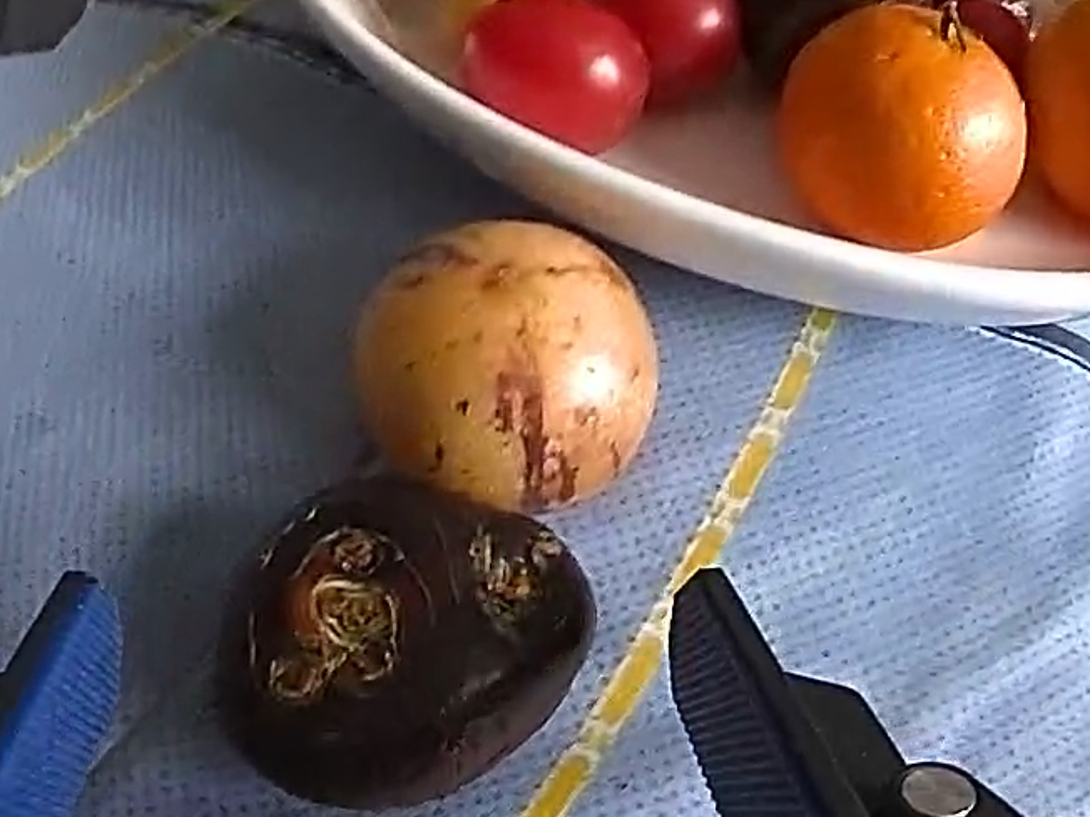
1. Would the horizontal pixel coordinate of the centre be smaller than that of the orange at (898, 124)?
yes
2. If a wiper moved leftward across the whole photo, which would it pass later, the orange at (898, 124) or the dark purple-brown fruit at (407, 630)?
the dark purple-brown fruit
